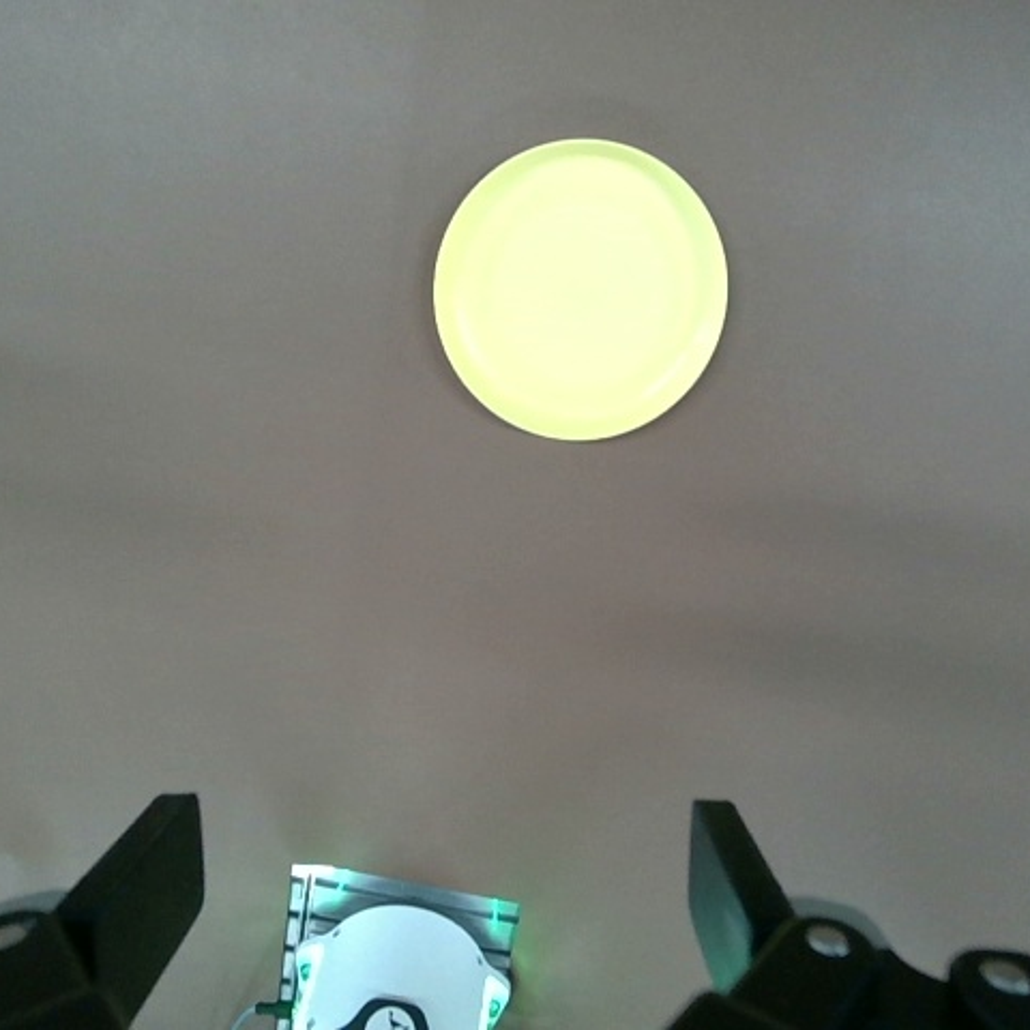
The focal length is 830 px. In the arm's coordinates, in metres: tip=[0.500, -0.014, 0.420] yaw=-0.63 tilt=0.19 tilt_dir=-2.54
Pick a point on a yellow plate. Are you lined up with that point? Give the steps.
Yellow plate: at (582, 269)
Spot straight below the gripper: (525, 426)
Error right in the picture ~ 0.037 m
Error up in the picture ~ 0.101 m
Picture right, in the arm's axes = (cos(yaw), sin(yaw)) = (cos(-0.63), sin(-0.63)) = (0.808, -0.589)
Picture up, in the arm's axes = (-sin(yaw), cos(yaw)) = (0.589, 0.808)
Move = error right * picture right + error up * picture up = 0.037 * (0.808, -0.589) + 0.101 * (0.589, 0.808) = (0.089, 0.060) m
New position = tip + move = (0.500, -0.014) + (0.089, 0.060) = (0.589, 0.046) m
Distance to move = sqrt(0.089**2 + 0.060**2) = 0.107 m
Lined up (within 0.02 m)? 0.107 >= 0.02, so no
